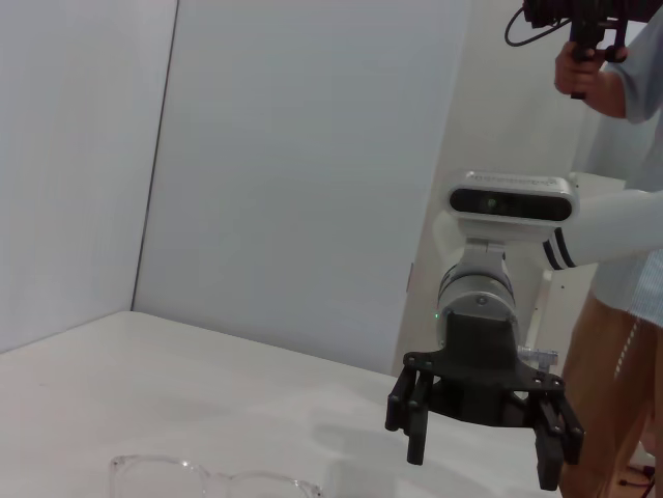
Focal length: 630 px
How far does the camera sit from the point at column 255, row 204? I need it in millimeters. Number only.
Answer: 910
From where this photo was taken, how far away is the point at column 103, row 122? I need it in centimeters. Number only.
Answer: 77.2
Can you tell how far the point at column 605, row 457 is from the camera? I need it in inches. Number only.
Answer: 43.4
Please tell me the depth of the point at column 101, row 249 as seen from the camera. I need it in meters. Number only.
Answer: 0.829
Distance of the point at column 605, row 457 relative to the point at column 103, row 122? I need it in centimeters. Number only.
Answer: 96.9
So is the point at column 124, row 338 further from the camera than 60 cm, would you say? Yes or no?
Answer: Yes.
